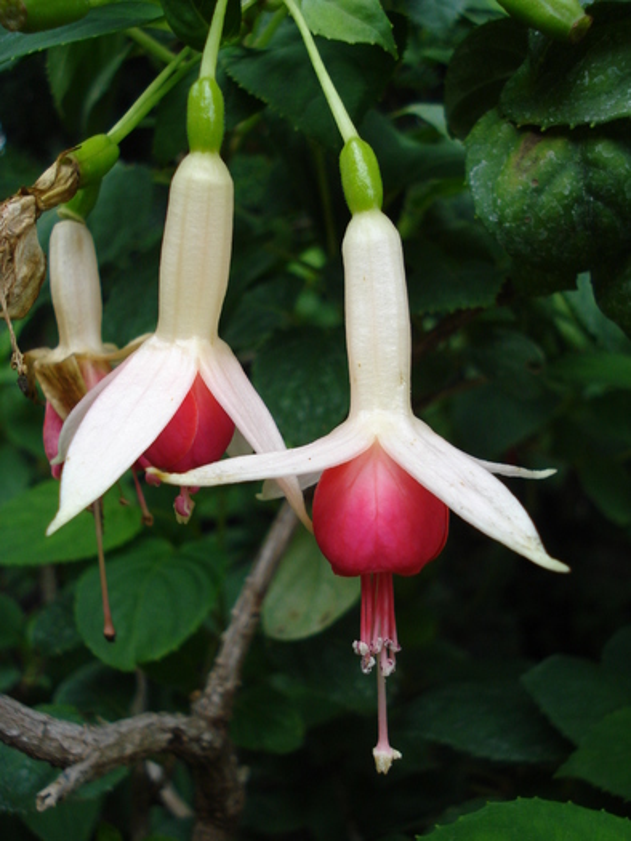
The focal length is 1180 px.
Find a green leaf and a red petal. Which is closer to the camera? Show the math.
Green leaf: at (305, 87), depth: about 17.8 cm
Red petal: at (377, 518), depth: about 13.9 cm
Compare the depths: 13.9 < 17.8
Closer to the camera: red petal
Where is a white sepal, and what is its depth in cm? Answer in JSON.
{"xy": [281, 460], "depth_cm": 14.0}
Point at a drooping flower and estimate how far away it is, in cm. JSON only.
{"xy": [383, 458], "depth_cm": 14.5}
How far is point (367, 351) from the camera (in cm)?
15.3
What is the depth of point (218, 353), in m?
0.16
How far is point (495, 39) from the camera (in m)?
0.18
